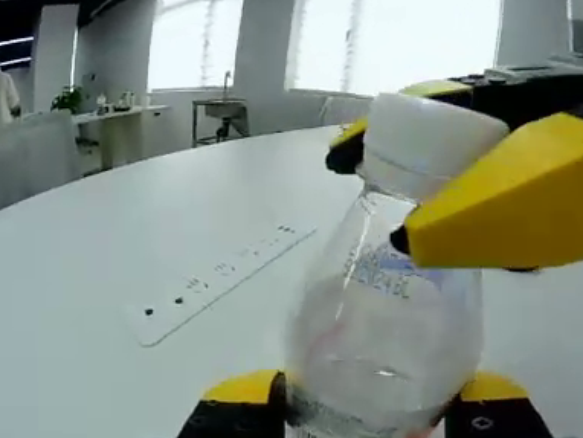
Prompt: Give me the depth of the white power strip at (x=226, y=269). [cm]
Response: 35.6 centimetres.

Prompt: Find the depth of the white cap at (x=429, y=147). [cm]
Response: 5.3 centimetres.

Prompt: In this picture, how far from the camera is pixel (x=188, y=203) (cm)?
Response: 53.6 centimetres.

Prompt: Roughly how far is the white power strip at (x=226, y=269) from the white cap at (x=429, y=147) in the actual scene (cm)?
Response: 32.6 centimetres.

Prompt: What's the distance from my viewpoint to pixel (x=338, y=58) (cm)?
Response: 246.1 centimetres.

Prompt: Would pixel (x=554, y=425) be farther from the viewpoint than pixel (x=310, y=315)?
Response: Yes.

